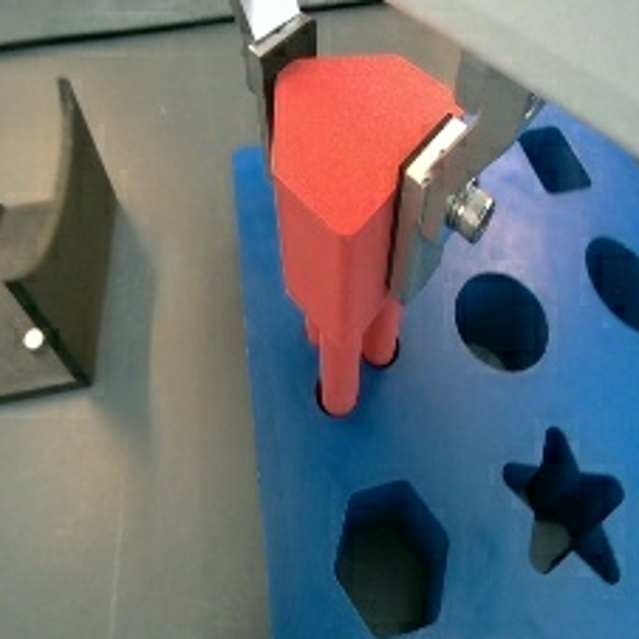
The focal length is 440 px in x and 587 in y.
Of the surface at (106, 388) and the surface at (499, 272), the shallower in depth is the surface at (499, 272).
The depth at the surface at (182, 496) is 225 mm.
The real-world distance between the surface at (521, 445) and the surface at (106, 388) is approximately 218 mm.
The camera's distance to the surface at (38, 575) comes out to 210 mm.
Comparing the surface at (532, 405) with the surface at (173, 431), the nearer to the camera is the surface at (532, 405).
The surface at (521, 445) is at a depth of 179 mm.
